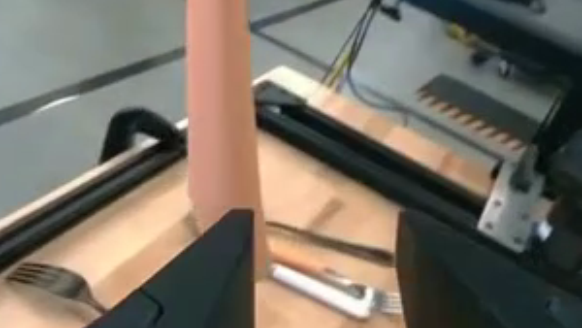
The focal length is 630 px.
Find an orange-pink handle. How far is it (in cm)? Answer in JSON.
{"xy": [220, 24], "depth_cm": 13.9}
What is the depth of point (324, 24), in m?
3.598
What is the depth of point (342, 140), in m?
0.738
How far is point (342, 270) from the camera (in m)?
0.555
